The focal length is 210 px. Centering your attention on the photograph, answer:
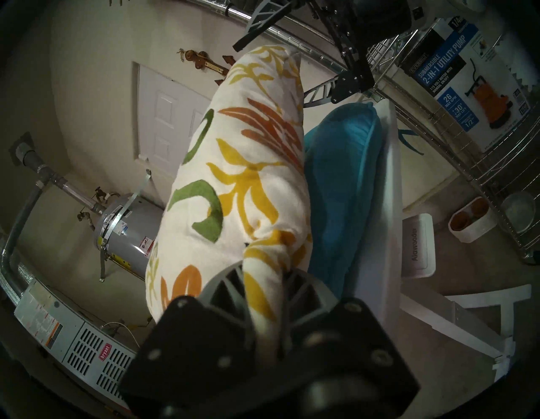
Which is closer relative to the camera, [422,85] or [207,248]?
[207,248]

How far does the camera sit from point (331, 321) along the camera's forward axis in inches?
2.70

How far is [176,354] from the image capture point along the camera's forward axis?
5.4cm

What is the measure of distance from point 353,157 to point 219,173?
0.490ft

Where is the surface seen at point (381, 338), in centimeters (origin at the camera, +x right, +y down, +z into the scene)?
(3.7, 4.3, 6.1)

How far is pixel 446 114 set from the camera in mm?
653

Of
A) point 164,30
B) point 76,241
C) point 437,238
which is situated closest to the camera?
point 164,30

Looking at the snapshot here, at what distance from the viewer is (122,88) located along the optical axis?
1172 millimetres

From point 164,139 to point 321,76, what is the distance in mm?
1147

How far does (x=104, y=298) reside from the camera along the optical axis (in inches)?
67.28

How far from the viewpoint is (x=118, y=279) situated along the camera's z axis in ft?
6.09

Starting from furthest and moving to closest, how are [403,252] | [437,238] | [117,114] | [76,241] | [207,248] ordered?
1. [76,241]
2. [117,114]
3. [437,238]
4. [403,252]
5. [207,248]

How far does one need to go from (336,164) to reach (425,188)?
108.7cm

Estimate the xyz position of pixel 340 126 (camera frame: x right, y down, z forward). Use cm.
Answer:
(9.2, -10.5, 25.6)

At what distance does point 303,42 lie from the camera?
381 mm

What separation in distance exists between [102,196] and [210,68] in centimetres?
185.6

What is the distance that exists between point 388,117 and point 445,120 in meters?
0.62

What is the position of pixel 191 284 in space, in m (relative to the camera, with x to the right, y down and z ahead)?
(-0.045, 0.044, 0.116)

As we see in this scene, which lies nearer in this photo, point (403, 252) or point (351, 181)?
point (351, 181)

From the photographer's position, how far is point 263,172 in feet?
0.42

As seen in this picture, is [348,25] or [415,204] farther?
[415,204]

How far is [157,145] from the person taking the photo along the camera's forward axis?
4.882ft

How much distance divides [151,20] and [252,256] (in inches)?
53.56
